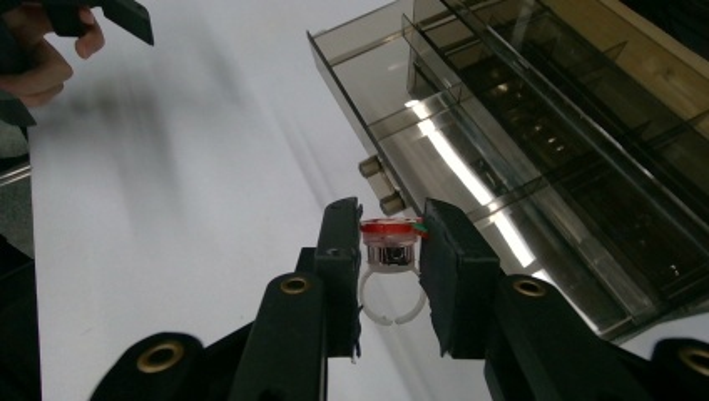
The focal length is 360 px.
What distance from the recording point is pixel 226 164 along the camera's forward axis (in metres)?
0.306

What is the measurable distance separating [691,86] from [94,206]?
43.7 cm

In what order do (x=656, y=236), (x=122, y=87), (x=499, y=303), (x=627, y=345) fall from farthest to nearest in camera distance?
(x=122, y=87)
(x=627, y=345)
(x=656, y=236)
(x=499, y=303)

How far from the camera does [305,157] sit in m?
0.303

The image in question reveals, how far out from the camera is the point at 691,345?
0.058 meters

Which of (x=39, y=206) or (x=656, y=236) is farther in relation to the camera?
(x=39, y=206)

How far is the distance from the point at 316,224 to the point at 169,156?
0.492 feet

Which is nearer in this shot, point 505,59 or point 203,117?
point 505,59

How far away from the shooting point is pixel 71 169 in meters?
0.316

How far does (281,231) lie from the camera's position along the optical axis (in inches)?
10.74

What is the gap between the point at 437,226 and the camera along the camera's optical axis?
87 millimetres

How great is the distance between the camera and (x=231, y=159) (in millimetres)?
308

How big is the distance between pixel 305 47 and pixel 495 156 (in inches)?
8.96

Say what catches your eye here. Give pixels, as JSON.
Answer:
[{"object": "white band", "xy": [388, 251]}]

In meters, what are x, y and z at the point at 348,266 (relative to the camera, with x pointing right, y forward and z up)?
(-0.001, 0.074, -0.013)

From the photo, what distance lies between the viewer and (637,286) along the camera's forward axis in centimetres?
17.7

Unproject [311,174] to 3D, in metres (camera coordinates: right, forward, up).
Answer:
(-0.034, 0.294, 0.021)

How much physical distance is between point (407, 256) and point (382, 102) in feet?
0.829
